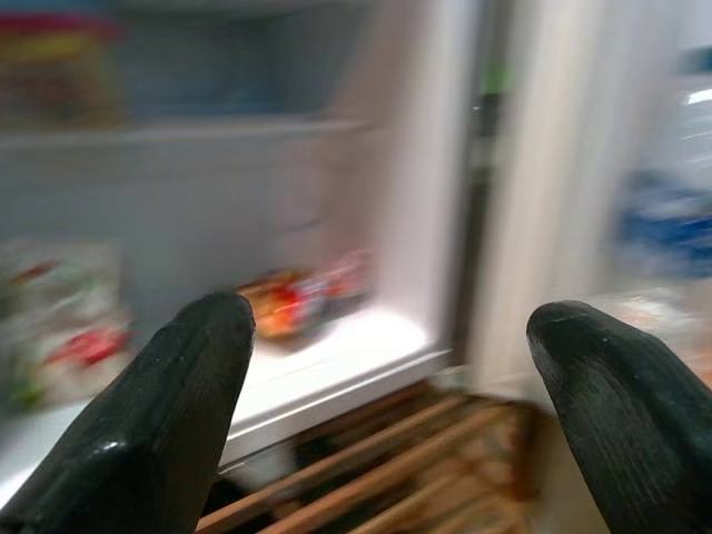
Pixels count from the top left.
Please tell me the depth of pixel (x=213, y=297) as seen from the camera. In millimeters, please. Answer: 92 mm
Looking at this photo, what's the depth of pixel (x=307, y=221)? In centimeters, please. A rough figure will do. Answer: 50 cm
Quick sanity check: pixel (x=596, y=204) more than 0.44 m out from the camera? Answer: no
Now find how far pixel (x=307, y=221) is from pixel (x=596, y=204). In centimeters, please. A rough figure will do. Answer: 29 cm
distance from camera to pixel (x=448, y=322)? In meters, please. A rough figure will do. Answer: 0.43 m
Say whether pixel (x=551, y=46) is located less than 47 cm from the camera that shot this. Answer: yes
